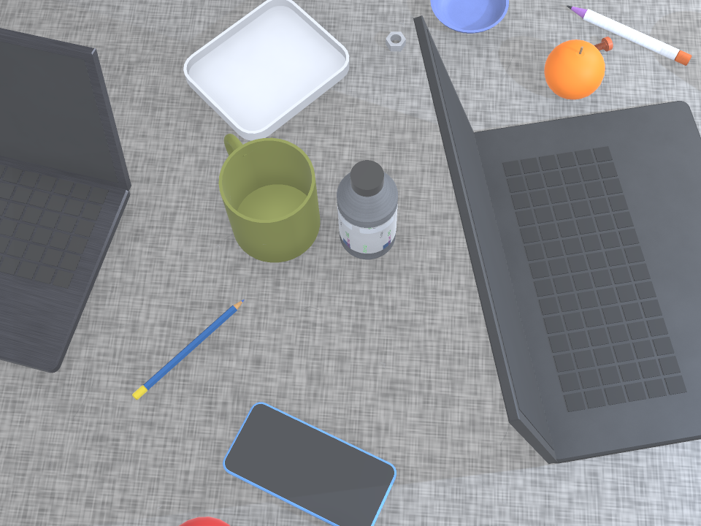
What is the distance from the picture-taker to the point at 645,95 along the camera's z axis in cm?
97.6

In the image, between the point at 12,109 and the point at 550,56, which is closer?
the point at 12,109

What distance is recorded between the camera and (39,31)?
1.026m

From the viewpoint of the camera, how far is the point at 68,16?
3.391 feet

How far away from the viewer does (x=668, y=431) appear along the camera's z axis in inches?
32.29

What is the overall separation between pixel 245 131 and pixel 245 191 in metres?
0.071

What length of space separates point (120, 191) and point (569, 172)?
458mm

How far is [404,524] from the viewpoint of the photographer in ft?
2.639

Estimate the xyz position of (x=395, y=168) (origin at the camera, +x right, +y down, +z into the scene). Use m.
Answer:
(0.047, -0.098, 0.947)

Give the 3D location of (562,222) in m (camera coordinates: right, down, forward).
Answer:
(0.210, -0.040, 0.904)

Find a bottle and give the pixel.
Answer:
(367, 210)

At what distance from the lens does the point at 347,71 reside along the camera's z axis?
994mm

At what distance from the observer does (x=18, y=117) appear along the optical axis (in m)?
0.879

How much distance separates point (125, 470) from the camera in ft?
2.719

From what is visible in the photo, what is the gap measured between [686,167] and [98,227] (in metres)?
0.597

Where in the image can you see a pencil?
(186, 351)

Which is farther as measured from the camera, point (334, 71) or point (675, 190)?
point (334, 71)

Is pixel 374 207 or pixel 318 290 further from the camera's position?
pixel 318 290

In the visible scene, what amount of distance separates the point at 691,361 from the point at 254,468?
41.5cm
